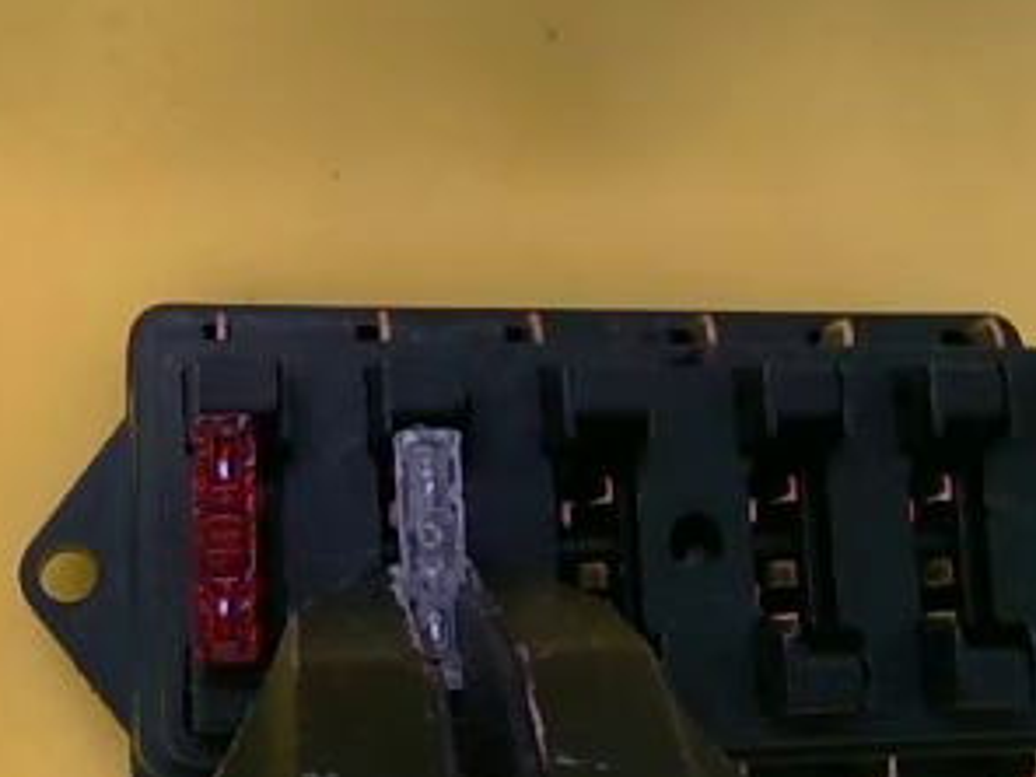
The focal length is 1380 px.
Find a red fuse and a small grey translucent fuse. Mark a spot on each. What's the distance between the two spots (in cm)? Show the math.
Red fuse: at (229, 582), depth ≈ 10.5 cm
Small grey translucent fuse: at (432, 477), depth ≈ 10.7 cm
Offset across the image ≈ 1.8 cm
Depth offset = 10.7 - 10.5 = 0.2 cm
Distance = √(offset across the image² + depth offset²) = √(1.8² + 0.2²) = 1.8 cm
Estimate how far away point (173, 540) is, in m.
0.108
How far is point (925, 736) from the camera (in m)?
0.114
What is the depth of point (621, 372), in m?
0.112
